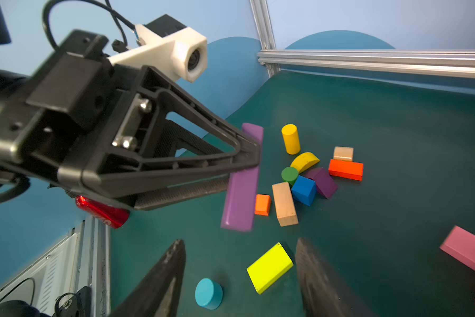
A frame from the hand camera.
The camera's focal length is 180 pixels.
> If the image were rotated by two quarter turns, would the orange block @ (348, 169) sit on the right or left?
left
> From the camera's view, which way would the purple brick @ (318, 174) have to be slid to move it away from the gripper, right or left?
right
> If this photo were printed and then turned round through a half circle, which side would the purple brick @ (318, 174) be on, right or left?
left
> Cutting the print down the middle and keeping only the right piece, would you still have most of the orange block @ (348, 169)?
yes
